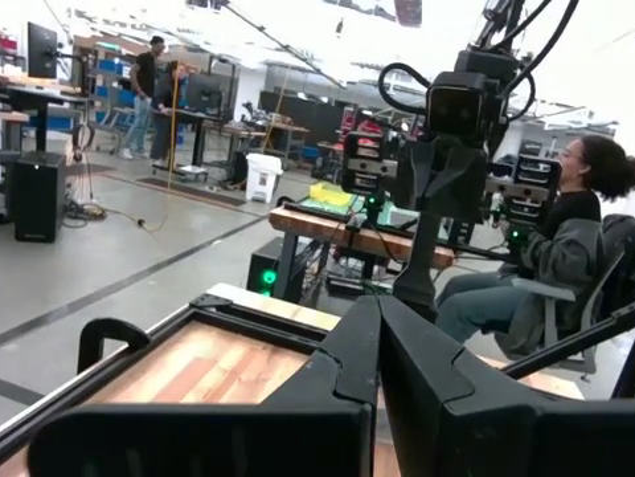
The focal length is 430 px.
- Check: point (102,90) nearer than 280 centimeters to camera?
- no
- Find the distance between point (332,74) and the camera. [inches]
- 209.8 inches
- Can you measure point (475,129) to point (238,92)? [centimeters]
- 580.7 centimeters
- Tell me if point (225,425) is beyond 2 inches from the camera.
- no
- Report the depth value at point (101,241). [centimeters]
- 358.2 centimeters
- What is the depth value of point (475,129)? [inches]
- 14.2 inches
